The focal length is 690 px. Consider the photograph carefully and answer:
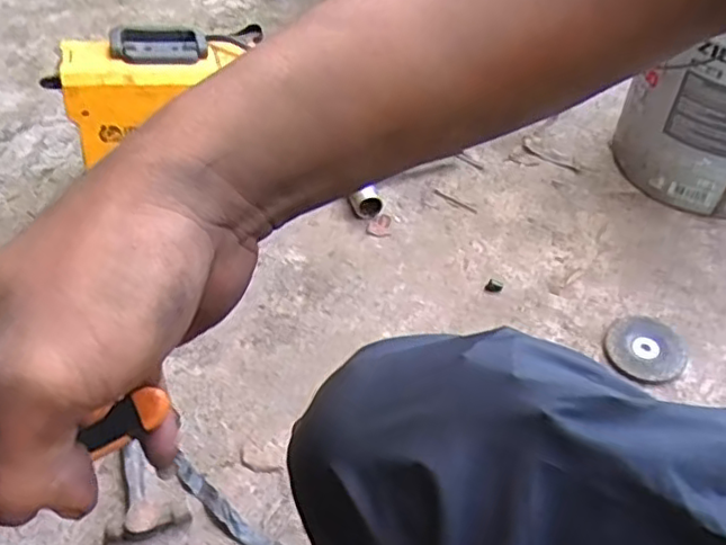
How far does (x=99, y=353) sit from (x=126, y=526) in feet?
2.085

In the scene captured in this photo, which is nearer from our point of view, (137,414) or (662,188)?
(137,414)

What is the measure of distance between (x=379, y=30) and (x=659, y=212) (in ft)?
3.131

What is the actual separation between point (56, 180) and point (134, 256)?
0.996 meters

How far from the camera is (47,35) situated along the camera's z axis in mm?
1346

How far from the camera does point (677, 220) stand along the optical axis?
103.6 cm

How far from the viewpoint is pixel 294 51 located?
0.657 feet

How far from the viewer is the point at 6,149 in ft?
3.686

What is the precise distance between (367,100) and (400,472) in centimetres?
22.4

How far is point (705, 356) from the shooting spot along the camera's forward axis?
0.871 metres

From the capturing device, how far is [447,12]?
0.681 ft

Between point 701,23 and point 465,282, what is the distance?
2.370 ft

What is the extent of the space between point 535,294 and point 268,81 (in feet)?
2.618

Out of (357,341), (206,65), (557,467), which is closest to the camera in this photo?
(557,467)

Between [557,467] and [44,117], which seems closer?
[557,467]

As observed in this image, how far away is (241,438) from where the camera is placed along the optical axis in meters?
0.794

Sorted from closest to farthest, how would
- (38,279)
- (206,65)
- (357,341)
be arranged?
(38,279), (357,341), (206,65)

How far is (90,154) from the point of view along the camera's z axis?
0.976m

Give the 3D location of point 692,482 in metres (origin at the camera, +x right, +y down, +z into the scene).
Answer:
(0.162, 0.103, 0.340)

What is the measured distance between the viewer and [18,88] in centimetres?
122.1

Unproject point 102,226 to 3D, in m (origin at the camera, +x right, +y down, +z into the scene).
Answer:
(-0.066, -0.012, 0.175)

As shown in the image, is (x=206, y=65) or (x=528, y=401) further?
(x=206, y=65)

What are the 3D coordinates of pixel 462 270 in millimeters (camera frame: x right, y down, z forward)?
(139, -2, 974)
